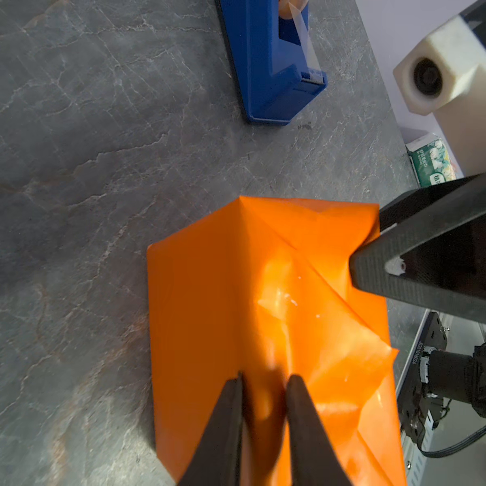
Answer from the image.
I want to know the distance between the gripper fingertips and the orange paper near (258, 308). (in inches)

1.2 inches from the fingertips.

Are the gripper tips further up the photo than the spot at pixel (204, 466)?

Yes.

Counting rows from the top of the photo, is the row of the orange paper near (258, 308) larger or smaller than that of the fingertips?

The row number is smaller for the orange paper near (258, 308).

